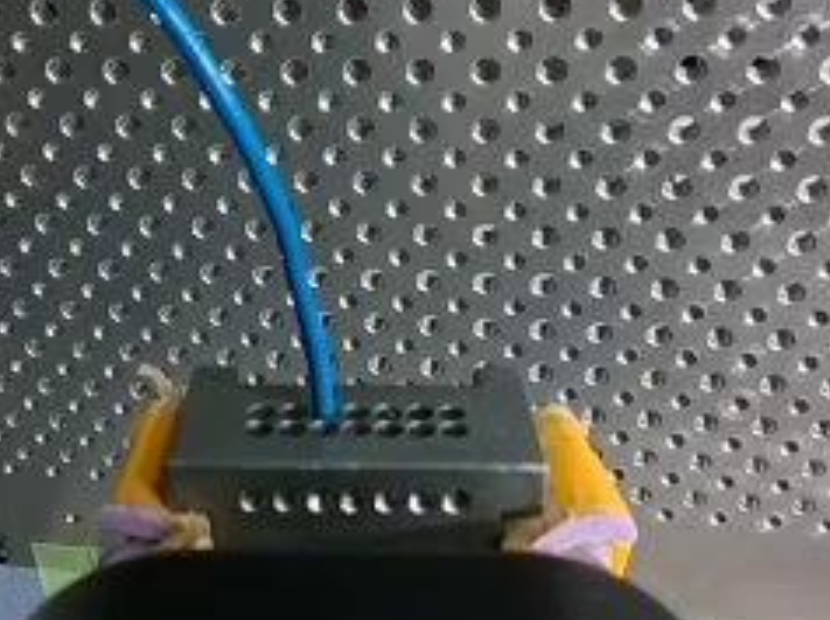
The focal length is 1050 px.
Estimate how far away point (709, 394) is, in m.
0.383
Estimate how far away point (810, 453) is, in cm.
39.1
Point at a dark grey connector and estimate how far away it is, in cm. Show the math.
Pixel: (351, 474)
Opposite edges: (159, 458), (541, 458)
Apparent span = 541 - 159 = 382 px
True span ≈ 4.2 cm
Distance from the camera = focal length · true span / apparent span = 1050 · 4.2 / 382 = 11.5 cm
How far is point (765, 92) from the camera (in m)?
0.314
